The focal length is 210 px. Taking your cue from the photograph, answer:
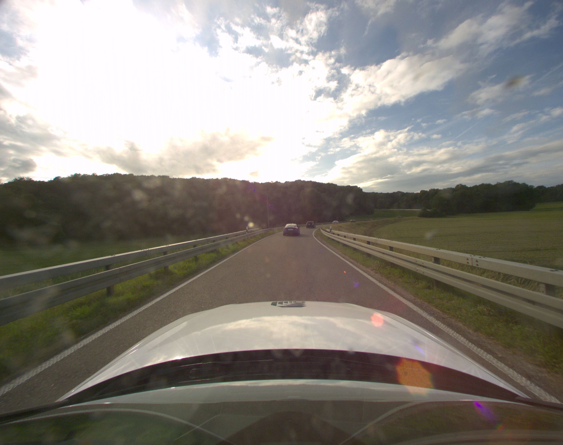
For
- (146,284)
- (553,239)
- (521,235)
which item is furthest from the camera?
(521,235)

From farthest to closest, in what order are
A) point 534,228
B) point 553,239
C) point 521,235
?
point 534,228
point 521,235
point 553,239

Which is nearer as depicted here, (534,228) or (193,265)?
(193,265)

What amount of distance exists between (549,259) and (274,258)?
38.2 m

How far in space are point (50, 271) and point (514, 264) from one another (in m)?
62.7

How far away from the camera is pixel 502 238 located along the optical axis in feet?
145

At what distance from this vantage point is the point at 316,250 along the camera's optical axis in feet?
40.2

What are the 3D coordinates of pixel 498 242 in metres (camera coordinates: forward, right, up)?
(40.78, 41.20, -4.07)

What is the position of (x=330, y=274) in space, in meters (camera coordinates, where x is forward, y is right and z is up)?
(6.56, 1.41, -1.65)

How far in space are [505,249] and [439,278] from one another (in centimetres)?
4494

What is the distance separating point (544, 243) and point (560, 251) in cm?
913

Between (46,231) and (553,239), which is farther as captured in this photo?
(46,231)

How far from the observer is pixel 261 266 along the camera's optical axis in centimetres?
791

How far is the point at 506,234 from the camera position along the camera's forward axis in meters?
49.6

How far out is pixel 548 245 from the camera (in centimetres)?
3541

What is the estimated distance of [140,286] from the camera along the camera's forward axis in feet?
18.1

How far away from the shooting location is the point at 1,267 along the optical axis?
3521cm

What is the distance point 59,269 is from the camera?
32.3 meters

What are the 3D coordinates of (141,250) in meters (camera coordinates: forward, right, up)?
(53.31, -36.36, -7.27)

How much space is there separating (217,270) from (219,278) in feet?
3.79

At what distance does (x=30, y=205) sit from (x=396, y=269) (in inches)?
4515

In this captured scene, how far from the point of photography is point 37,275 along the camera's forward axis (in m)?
28.8
